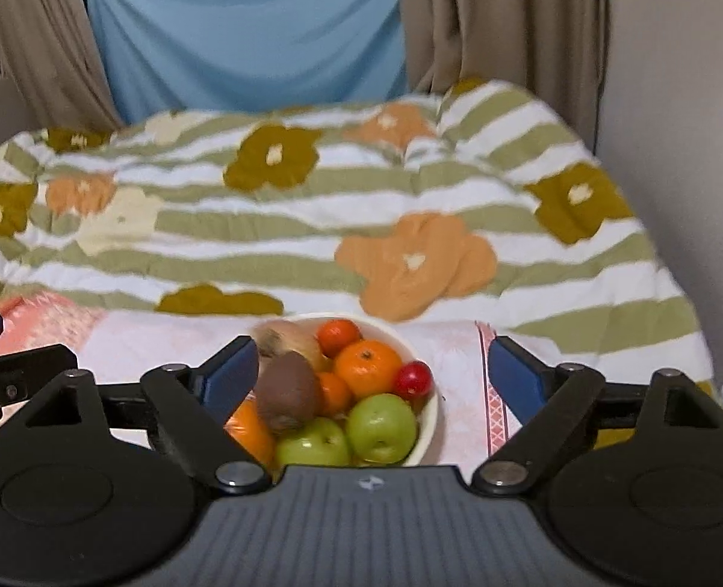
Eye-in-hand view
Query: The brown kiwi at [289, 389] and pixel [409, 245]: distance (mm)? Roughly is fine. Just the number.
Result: 541
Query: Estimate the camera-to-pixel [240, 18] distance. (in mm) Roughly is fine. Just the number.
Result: 1281
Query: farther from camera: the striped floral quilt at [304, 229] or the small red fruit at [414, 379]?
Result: striped floral quilt
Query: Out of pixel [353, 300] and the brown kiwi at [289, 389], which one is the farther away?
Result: pixel [353, 300]
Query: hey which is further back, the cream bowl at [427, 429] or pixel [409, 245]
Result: pixel [409, 245]
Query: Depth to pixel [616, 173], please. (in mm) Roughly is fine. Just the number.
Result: 1186
